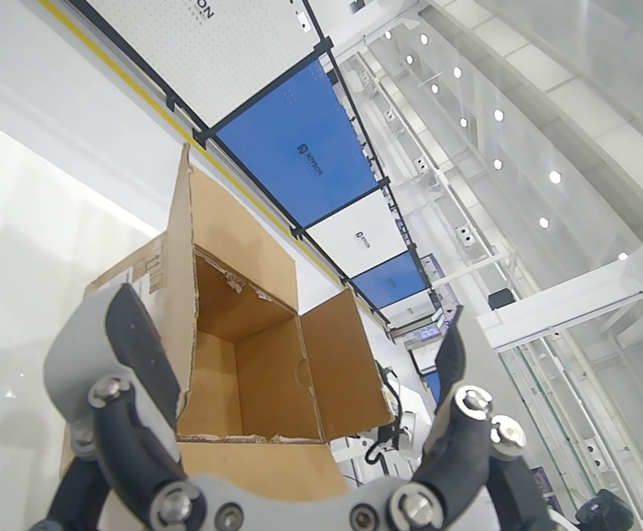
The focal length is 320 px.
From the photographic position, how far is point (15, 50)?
1254 millimetres

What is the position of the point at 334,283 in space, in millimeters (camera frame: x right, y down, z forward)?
(174, 247, 4347)

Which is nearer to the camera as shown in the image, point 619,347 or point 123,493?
point 123,493

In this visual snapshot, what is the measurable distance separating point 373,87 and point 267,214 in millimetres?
5168

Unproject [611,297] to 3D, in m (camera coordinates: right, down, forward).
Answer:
(3.911, 0.429, 4.383)

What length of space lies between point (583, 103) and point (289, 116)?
434.1cm

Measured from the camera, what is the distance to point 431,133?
713.3 cm

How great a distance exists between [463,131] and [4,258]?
793.2 cm

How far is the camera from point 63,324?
35.1 centimetres

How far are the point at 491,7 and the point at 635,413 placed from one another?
23.037 ft

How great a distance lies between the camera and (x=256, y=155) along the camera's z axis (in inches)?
111.94

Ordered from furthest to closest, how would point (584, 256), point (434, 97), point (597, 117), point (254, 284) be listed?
point (434, 97), point (584, 256), point (597, 117), point (254, 284)

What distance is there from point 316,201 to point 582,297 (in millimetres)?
3979

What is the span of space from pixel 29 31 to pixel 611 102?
6018mm

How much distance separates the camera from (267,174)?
9.991 ft

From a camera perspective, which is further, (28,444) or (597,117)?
(597,117)

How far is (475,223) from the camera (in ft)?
22.164

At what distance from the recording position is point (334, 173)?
324.2 centimetres

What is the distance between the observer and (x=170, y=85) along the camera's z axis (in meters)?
2.214

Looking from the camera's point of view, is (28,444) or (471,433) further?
(28,444)

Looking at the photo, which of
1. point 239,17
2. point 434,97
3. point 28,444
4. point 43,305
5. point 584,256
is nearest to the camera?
point 28,444

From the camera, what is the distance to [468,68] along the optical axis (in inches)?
239.56

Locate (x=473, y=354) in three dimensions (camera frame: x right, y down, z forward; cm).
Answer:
(4.6, 2.7, 9.9)
